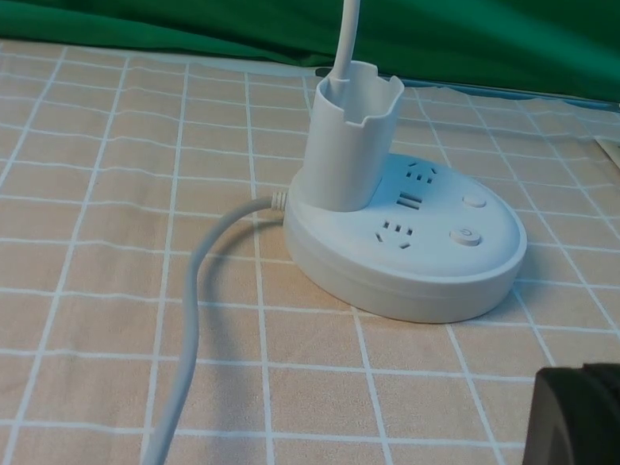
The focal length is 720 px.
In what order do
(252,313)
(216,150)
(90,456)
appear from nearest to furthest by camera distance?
(90,456) → (252,313) → (216,150)

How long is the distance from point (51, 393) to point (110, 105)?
0.275 meters

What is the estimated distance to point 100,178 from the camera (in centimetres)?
42.5

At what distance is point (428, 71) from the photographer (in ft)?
2.044

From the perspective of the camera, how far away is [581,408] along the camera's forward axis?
3.97 inches

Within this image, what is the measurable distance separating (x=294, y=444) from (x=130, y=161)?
9.23 inches

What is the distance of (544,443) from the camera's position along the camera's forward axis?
109 millimetres

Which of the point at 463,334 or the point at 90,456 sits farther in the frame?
the point at 463,334

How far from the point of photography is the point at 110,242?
37.5cm

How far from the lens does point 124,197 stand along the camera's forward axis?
41.3 cm

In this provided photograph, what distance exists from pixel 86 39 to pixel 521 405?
17.78 inches

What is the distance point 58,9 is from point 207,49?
0.123 m

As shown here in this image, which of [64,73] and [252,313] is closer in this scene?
[252,313]

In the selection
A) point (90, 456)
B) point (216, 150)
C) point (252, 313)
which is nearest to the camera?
point (90, 456)

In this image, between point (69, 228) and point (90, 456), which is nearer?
point (90, 456)

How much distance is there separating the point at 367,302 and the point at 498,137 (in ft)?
0.879

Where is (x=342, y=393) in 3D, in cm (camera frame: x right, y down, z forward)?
(1.4, 7.0, 31.0)

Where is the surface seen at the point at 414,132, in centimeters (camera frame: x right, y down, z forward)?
(8.0, -7.7, 55.0)

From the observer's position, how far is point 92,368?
30.0 cm

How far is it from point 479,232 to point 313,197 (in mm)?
89

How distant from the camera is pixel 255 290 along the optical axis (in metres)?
0.360

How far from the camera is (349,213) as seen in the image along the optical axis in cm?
37.2

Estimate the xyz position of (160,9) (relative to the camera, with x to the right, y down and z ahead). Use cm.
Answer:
(-12.3, -18.5, 59.6)
